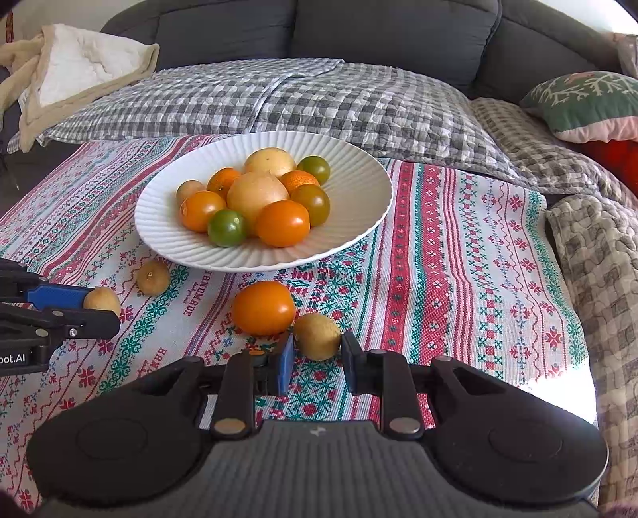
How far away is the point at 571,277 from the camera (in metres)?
0.212

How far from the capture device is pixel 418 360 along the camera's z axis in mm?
164

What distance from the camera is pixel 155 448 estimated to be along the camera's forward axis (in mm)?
44

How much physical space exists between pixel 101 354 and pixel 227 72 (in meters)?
0.573

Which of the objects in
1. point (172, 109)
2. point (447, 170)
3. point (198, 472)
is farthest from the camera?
point (172, 109)

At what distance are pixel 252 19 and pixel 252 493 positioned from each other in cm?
107.7

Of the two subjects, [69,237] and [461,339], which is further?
[69,237]

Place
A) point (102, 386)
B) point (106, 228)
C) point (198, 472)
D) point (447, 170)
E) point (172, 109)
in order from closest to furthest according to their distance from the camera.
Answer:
point (198, 472) < point (102, 386) < point (106, 228) < point (447, 170) < point (172, 109)

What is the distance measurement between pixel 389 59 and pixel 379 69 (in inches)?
3.04

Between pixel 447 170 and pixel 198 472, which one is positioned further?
pixel 447 170

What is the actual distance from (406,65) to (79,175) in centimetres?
78.7

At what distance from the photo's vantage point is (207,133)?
1.269 feet

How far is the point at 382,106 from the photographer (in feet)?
1.138

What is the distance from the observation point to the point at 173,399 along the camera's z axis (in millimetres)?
64

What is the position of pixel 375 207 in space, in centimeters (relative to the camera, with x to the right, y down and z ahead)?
(4.3, -4.6, 21.0)

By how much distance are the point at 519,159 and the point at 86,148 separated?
2.501ft

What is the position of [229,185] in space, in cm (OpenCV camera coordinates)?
(-7.2, -7.0, 23.0)

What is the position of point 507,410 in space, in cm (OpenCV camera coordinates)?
(4.5, 3.3, 5.4)

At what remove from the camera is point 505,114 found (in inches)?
18.92

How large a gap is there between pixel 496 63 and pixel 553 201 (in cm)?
58.3

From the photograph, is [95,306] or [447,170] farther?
[447,170]

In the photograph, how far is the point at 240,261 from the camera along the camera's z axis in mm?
175

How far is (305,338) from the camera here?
0.515ft
